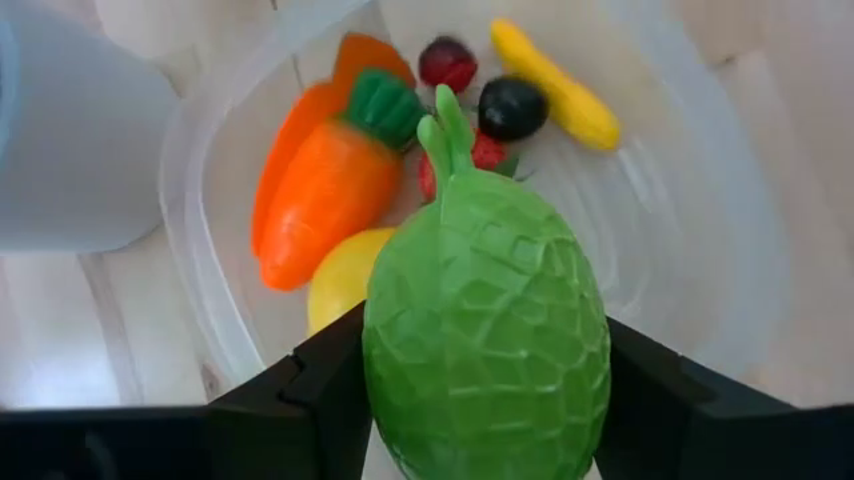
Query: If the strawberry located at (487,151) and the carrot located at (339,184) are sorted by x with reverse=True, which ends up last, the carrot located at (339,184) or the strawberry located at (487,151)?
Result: the carrot
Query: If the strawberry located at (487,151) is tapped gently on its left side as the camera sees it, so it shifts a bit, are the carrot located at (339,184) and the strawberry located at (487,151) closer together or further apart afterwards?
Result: further apart
